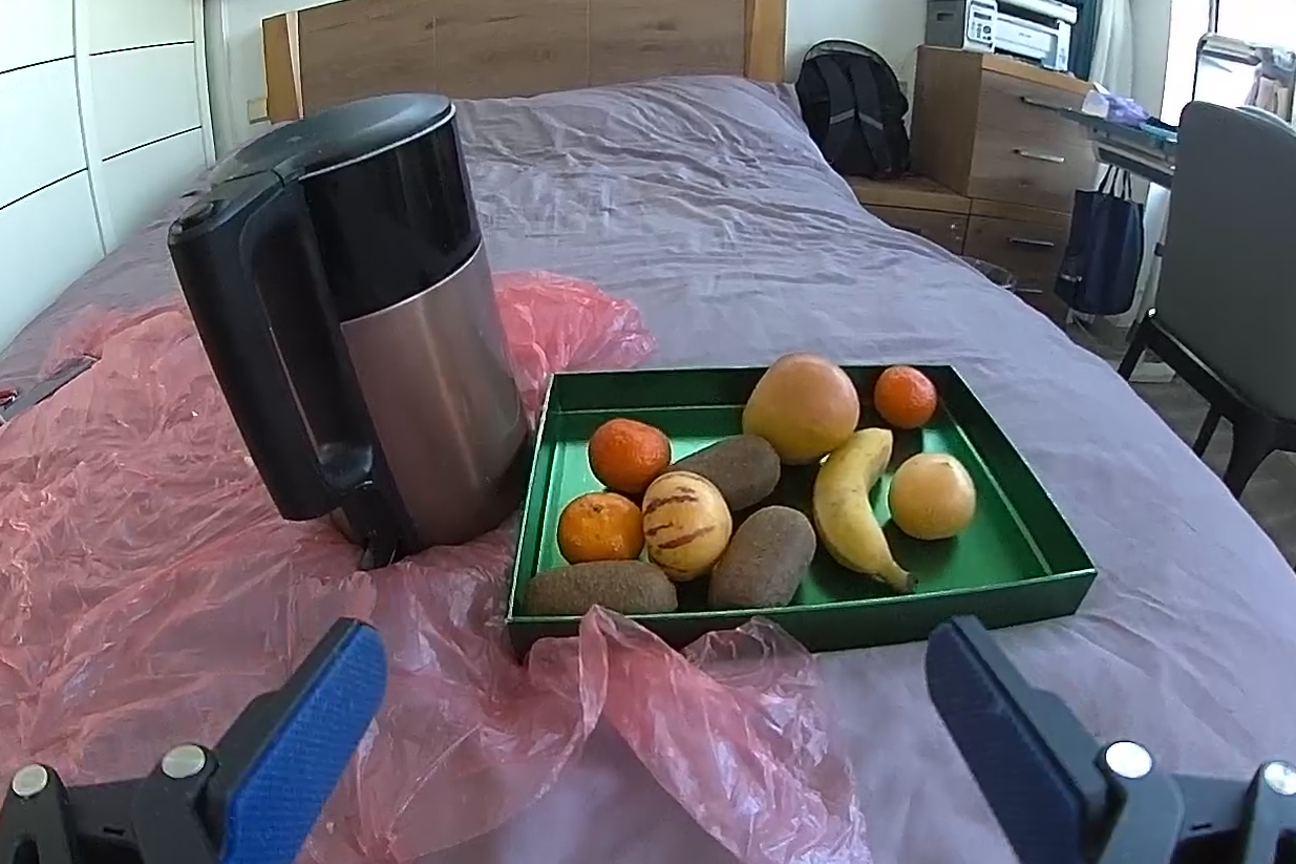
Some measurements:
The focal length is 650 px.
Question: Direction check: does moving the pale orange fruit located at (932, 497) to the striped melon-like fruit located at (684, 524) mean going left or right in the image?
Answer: Left.

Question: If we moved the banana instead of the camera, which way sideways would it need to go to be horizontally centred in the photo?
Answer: Left.

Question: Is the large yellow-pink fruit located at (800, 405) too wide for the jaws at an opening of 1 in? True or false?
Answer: True.

